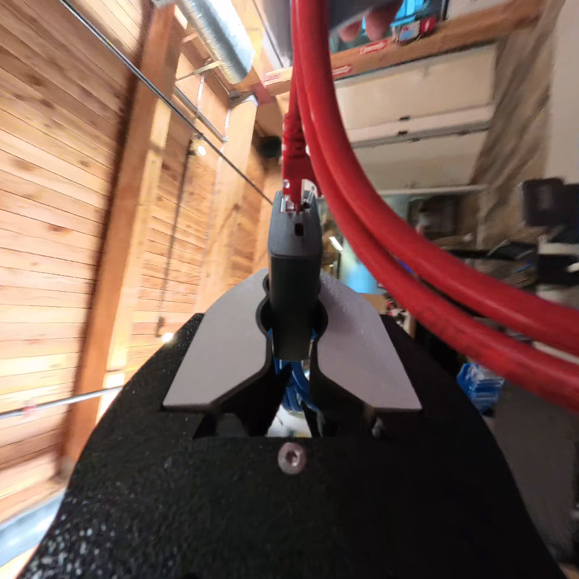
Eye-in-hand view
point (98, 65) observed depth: 2.1 meters
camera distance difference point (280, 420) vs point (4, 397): 2.2 meters
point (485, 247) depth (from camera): 3.1 meters
